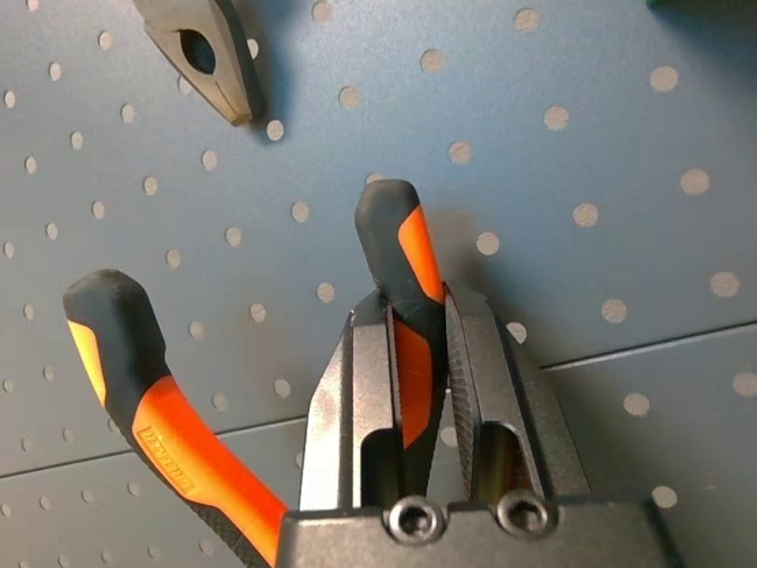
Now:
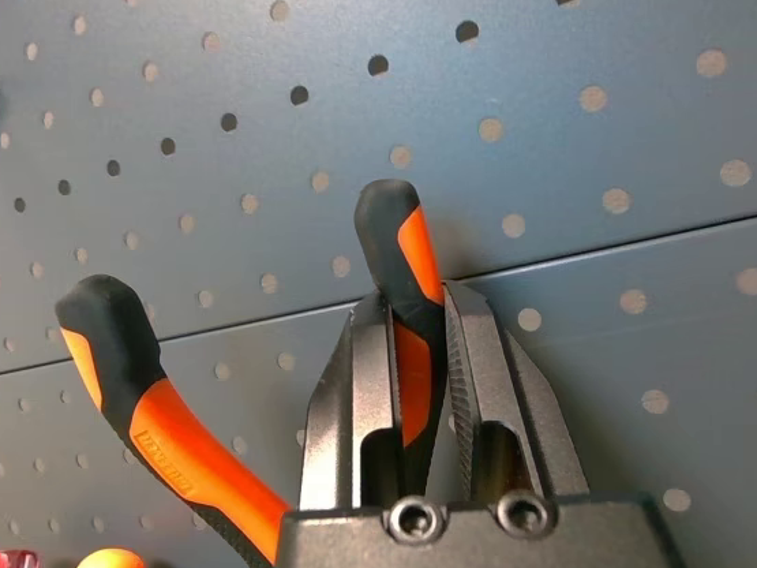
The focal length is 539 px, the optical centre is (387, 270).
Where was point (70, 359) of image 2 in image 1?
[47, 467]
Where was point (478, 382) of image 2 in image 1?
on the gripper
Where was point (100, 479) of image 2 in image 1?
out of view
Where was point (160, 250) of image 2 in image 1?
hidden
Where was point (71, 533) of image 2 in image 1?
out of view
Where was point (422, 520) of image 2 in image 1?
on the gripper
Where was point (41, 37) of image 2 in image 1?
out of view
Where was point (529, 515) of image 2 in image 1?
on the gripper
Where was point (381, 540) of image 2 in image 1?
on the gripper
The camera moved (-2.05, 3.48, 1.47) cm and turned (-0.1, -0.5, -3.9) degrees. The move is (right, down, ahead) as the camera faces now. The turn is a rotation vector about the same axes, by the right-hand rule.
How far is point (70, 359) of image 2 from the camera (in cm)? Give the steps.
Same point in image 1: (47, 467)
Lens distortion: small
Without the rotation = (47, 467) rotated by (0.1, 0.5, 3.9) degrees = (41, 442)
Shift in y = 442 - 359 = 83 px
Pixels from centre = 442 - 270 = 172 px
Depth = (focal length * move down - pixels from centre * move ahead) / shift = (539 * 3.48 - 172 * 1.47) / 83 = (1875.72 - 252.84) / 83 = 1622.88 / 83 = 19.6 cm
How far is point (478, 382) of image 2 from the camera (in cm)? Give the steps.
Same point in image 1: it moves with the camera, so can't triangulate
Depth by eye: about 9.1 cm
